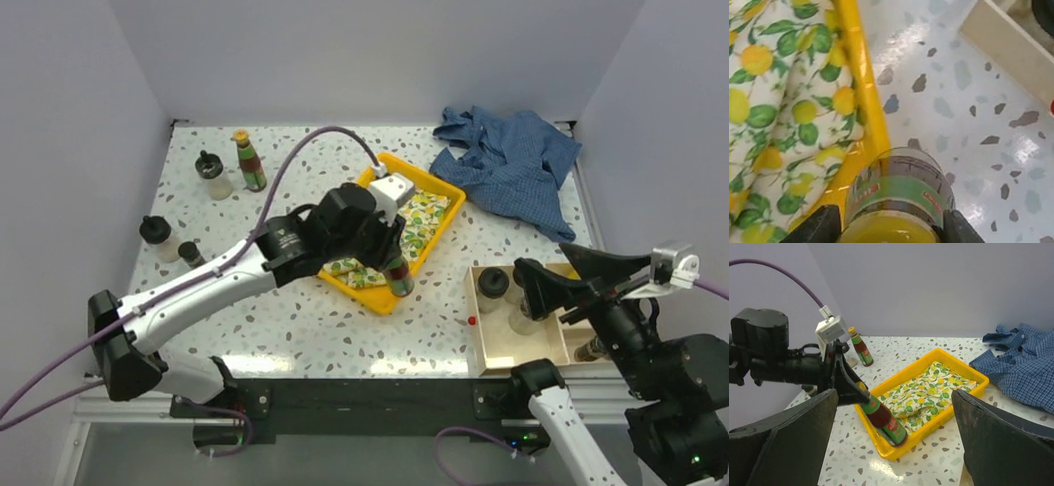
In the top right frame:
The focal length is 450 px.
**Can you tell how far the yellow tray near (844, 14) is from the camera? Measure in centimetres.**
about 34.1 cm

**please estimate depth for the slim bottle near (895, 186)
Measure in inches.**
about 6.4 in

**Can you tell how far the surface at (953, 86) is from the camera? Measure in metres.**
about 0.405 m

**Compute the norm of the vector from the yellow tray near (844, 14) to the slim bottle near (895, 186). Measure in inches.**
about 8.2 in

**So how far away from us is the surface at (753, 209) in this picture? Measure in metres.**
about 0.359 m

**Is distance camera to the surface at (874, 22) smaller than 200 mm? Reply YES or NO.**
NO

